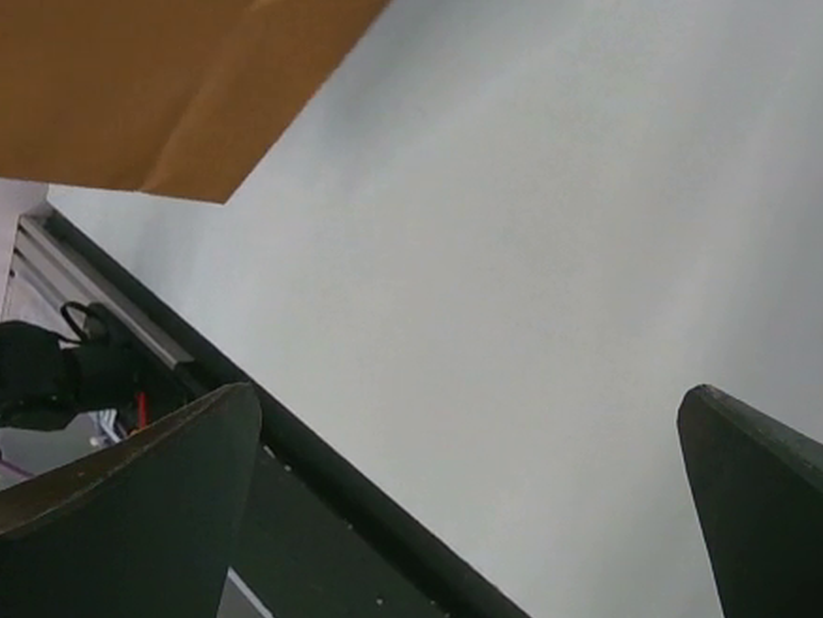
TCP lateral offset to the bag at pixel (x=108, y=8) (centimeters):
left 14.9
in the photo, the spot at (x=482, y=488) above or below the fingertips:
below
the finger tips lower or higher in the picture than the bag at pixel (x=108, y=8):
lower
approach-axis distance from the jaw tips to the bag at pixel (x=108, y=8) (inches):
8.0
